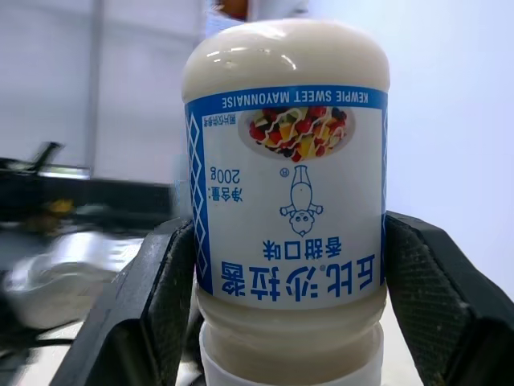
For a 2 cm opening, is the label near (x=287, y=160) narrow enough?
no

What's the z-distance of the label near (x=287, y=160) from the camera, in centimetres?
7.3 cm

